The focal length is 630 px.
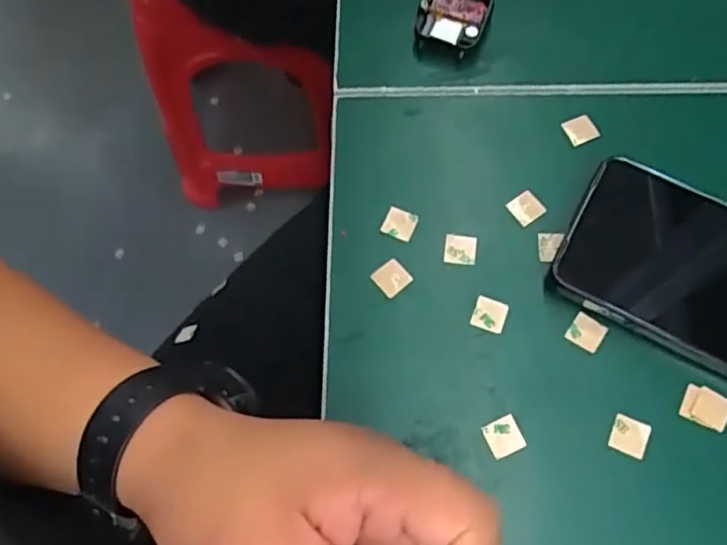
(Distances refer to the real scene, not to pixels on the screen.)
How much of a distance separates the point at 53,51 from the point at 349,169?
117.3 cm

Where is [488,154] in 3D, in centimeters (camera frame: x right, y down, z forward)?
(6.5, -6.2, 32.6)

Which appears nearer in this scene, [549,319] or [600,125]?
[549,319]

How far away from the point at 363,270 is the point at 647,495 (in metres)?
0.162

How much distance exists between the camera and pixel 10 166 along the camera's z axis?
1594mm

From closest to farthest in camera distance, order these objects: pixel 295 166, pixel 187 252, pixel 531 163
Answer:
pixel 531 163
pixel 295 166
pixel 187 252

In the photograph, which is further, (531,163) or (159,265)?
(159,265)

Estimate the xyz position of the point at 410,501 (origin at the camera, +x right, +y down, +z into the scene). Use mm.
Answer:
(15, 73, 198)

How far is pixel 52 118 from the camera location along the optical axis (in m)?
1.416

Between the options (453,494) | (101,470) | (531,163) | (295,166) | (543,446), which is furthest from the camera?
(295,166)

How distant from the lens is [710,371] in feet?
0.906

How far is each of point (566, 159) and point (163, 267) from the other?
1.395 meters

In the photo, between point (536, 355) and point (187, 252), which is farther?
point (187, 252)

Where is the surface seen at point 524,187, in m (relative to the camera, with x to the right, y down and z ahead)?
(0.083, -0.044, 0.321)

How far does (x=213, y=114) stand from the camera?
124.5 cm

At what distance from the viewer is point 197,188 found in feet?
3.656

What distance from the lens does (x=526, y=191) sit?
1.037ft

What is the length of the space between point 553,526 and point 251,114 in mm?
1089

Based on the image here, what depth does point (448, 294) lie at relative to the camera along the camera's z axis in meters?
0.302

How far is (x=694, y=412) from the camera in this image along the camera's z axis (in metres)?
0.271

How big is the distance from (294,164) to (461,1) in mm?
693

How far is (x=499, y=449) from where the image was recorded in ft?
0.896

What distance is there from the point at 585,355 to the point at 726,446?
6.9cm
